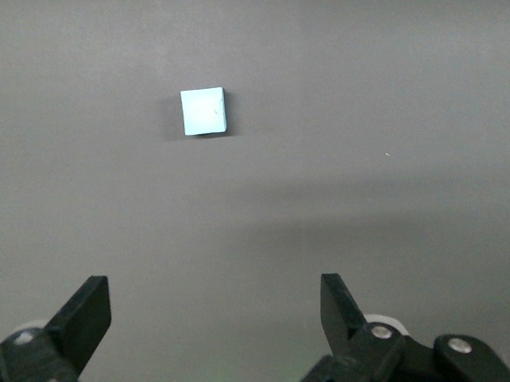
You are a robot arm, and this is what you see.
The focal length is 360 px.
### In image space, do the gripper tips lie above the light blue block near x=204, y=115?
no

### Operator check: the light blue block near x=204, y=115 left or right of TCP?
left

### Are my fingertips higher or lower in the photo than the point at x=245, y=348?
higher

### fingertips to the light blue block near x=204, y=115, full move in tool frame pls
1.6 inches to the left, 3.8 inches up and 14.0 inches forward

